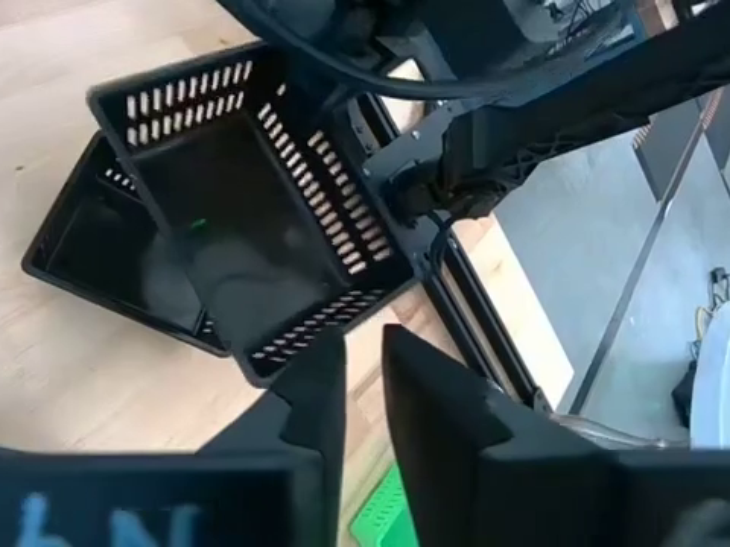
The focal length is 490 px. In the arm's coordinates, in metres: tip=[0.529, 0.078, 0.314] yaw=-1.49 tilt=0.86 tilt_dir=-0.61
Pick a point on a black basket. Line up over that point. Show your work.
Black basket: at (256, 198)
Going straight down, the gripper lands at: (68, 392)
Gap right in the image ~ 0.071 m
Gap up in the image ~ 0.122 m
Image right, in the arm's axes = (cos(yaw), sin(yaw)) = (cos(-1.49), sin(-1.49)) = (0.081, -0.997)
Image up, in the arm's axes = (-sin(yaw), cos(yaw)) = (0.997, 0.081)
Move = gap right * image right + gap up * image up = 0.071 * (0.081, -0.997) + 0.122 * (0.997, 0.081) = (0.127, -0.061) m
Target = tip + move = (0.529, 0.078) + (0.127, -0.061) = (0.656, 0.017) m
Length of the move = sqrt(0.127**2 + (-0.061)**2) = 0.141 m
Lined up before moving (within 0.02 m)? 0.141 >= 0.02, so no
